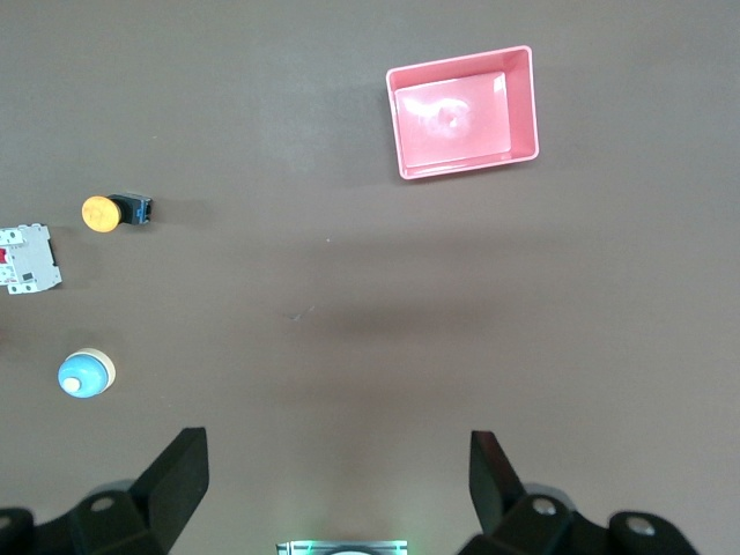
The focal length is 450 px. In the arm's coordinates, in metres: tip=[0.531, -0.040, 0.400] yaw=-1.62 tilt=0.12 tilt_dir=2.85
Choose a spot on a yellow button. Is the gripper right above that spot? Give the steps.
Yellow button: at (101, 213)
Going straight down, the gripper lands at: (370, 253)
Gap right in the picture ≈ -0.286 m
Gap up in the picture ≈ 0.058 m
Picture right, in the arm's axes = (cos(yaw), sin(yaw)) = (cos(-1.62), sin(-1.62)) = (-0.049, -0.999)
Picture up, in the arm's axes = (-sin(yaw), cos(yaw)) = (0.999, -0.049)
Move = gap right × picture right + gap up × picture up = -0.286 × (-0.049, -0.999) + 0.058 × (0.999, -0.049) = (0.072, 0.283) m
Target = tip + move = (0.531, -0.040) + (0.072, 0.283) = (0.603, 0.243) m
Length of the move = √(0.072² + 0.283²) = 0.292 m
Lined up (within 0.02 m)? 0.292 ≥ 0.02, so no
